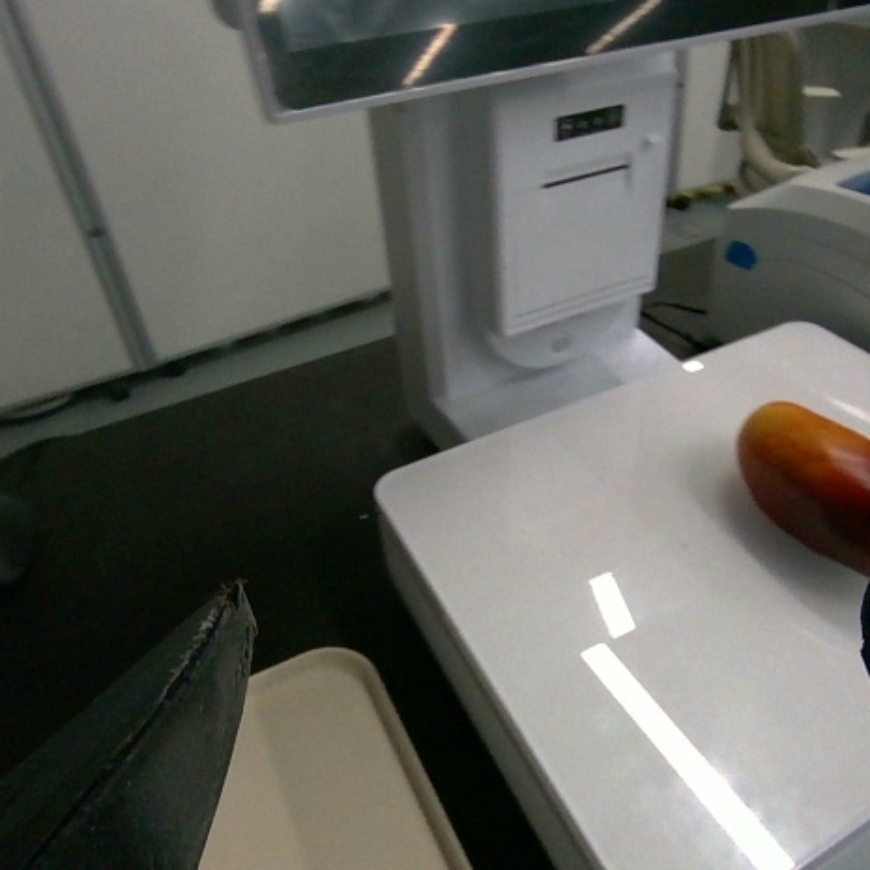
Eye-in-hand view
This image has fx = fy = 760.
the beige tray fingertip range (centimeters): 34
